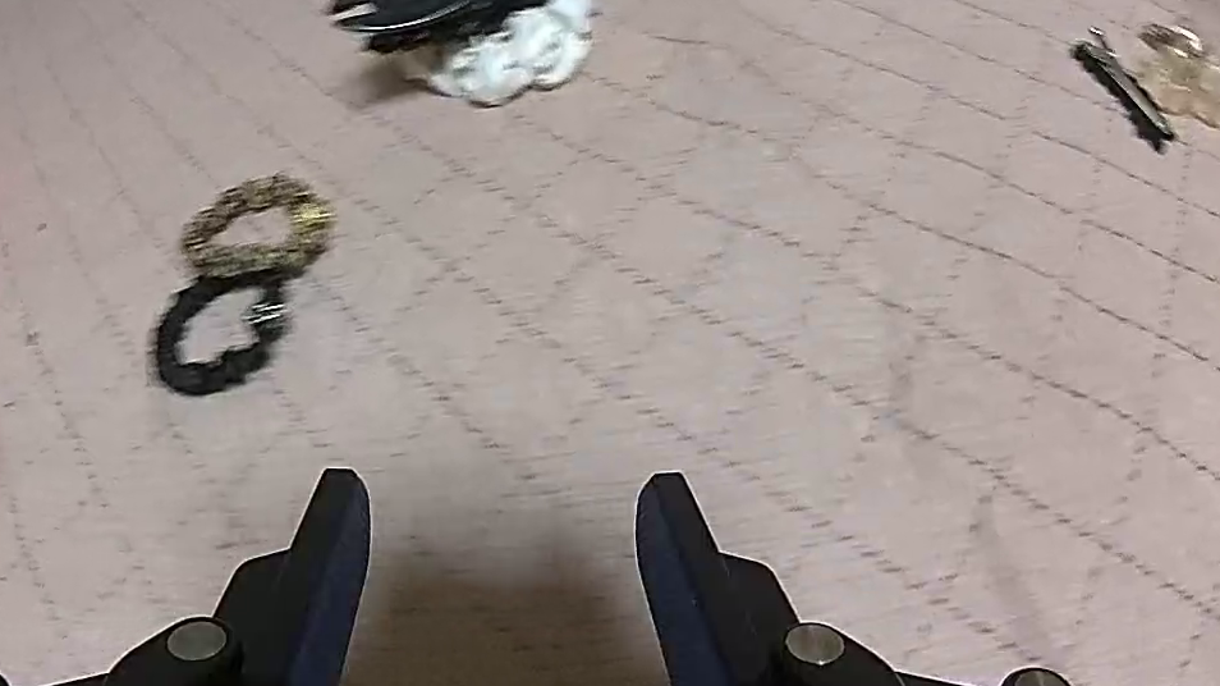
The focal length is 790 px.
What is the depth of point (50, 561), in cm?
20.7
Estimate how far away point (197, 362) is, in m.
0.251
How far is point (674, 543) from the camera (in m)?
0.098
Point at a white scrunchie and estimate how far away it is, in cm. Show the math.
Pixel: (545, 41)
Edge pixels: (436, 91), (593, 12)
Size in pixels = √((593 - 436)² + (91 - 12)²) = 176 px
Physical size ≈ 7.2 cm
Depth = focal length · physical size / size in pixels = 790 · 7.2 / 176 = 32.3 cm
